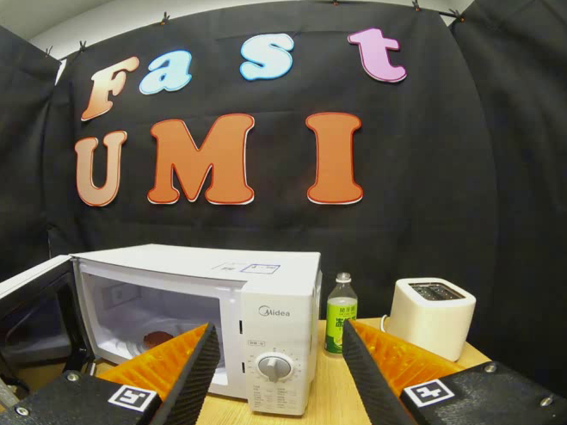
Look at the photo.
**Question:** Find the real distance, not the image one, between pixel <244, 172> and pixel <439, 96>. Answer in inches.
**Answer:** around 27.2 in

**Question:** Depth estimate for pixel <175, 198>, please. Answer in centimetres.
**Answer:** around 80.1 cm

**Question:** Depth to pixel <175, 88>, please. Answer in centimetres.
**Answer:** around 79.9 cm

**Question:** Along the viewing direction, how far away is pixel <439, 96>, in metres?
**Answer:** around 0.708 m

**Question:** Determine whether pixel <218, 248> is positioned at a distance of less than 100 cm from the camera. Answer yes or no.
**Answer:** yes

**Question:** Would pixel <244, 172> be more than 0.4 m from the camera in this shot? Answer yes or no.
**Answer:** yes

